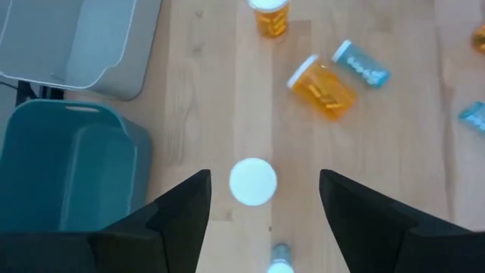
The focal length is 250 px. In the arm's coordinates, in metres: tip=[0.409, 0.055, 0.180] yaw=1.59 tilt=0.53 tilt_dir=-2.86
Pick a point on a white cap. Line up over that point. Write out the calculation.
White cap: at (253, 182)
Going straight down, the gripper lands at: (276, 180)
Offset right in the image ≈ -0.021 m
Offset up in the image ≈ -0.003 m
Image right, in the arm's axes = (cos(yaw), sin(yaw)) = (cos(1.59), sin(1.59)) = (-0.019, 1.000)
Image up, in the arm's axes = (-sin(yaw), cos(yaw)) = (-1.000, -0.019)
Move = offset right × image right + offset up × image up = -0.021 × (-0.019, 1.000) + (-0.003) × (-1.000, -0.019) = (0.003, -0.021) m
Goal = tip + move = (0.409, 0.055) + (0.003, -0.021) = (0.412, 0.034) m
Length of the move = √(0.003² + (-0.021)²) = 0.021 m
Lined up before moving (within 0.02 m)? 0.021 ≥ 0.02, so no
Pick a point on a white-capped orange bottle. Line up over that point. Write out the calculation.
White-capped orange bottle: at (270, 14)
Going straight down, the gripper lands at: (276, 180)
Offset right in the image ≈ -0.002 m
Offset up in the image ≈ 0.171 m
Image right, in the arm's axes = (cos(yaw), sin(yaw)) = (cos(1.59), sin(1.59)) = (-0.019, 1.000)
Image up, in the arm's axes = (-sin(yaw), cos(yaw)) = (-1.000, -0.019)
Move = offset right × image right + offset up × image up = -0.002 × (-0.019, 1.000) + 0.171 × (-1.000, -0.019) = (-0.171, -0.005) m
Goal = tip + move = (0.409, 0.055) + (-0.171, -0.005) = (0.238, 0.050) m
Length of the move = √((-0.171)² + (-0.005)²) = 0.171 m
Lined up before moving (within 0.02 m)? 0.171 ≥ 0.02, so no
